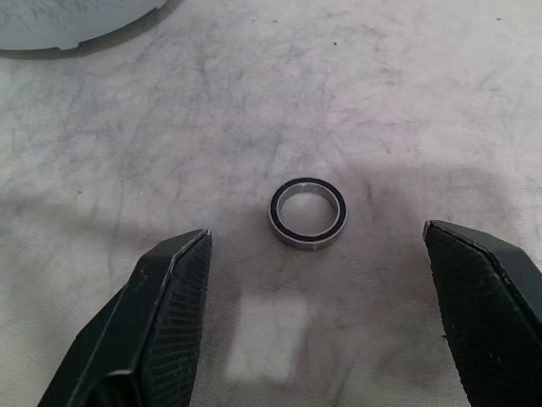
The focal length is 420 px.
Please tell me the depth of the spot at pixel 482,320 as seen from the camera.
approx. 7.3 centimetres
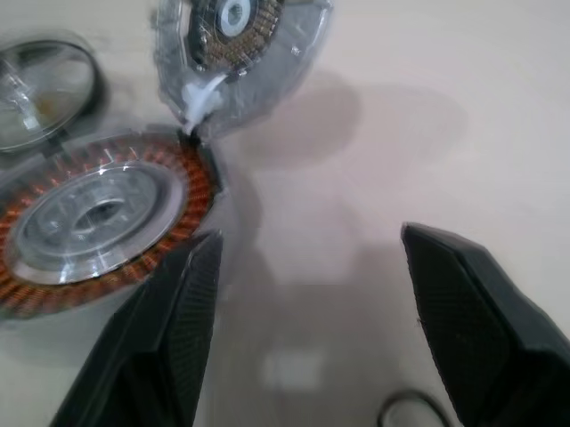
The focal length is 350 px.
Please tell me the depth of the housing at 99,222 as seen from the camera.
approx. 12.6 centimetres
